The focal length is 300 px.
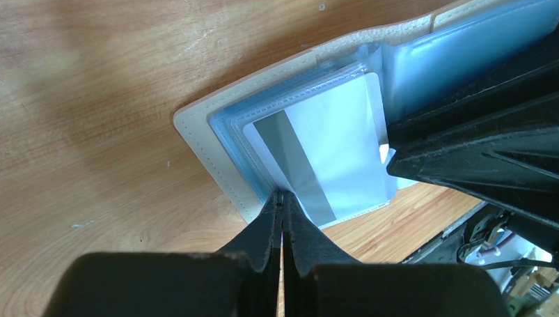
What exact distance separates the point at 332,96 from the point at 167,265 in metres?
0.096

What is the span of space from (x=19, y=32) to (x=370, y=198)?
0.479ft

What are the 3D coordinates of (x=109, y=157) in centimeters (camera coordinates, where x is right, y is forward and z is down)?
(-6.0, 10.7, 0.0)

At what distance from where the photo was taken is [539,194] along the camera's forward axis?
0.124 m

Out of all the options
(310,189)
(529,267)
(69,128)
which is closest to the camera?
(69,128)

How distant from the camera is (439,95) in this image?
0.125 metres

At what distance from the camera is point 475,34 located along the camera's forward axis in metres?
0.107

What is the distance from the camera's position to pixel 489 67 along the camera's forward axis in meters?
0.118

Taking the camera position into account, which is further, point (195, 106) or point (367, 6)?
point (367, 6)

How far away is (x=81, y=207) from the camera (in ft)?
0.361

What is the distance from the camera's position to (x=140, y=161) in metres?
0.114

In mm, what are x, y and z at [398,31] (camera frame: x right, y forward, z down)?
(44, 110, -47)

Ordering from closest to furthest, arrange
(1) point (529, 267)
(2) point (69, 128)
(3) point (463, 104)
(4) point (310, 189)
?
1. (2) point (69, 128)
2. (3) point (463, 104)
3. (4) point (310, 189)
4. (1) point (529, 267)

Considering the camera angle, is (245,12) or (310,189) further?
(310,189)

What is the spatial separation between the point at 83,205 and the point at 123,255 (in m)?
0.094

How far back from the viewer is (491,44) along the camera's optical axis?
0.110 metres

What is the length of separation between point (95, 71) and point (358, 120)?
0.312 ft

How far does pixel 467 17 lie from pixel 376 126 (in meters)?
0.050

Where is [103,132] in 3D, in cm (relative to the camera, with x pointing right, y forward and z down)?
(-6.0, 10.2, -0.9)

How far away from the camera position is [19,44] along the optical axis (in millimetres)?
81

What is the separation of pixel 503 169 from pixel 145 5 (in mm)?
140

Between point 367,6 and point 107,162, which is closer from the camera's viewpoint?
point 107,162

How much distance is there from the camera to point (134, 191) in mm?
118
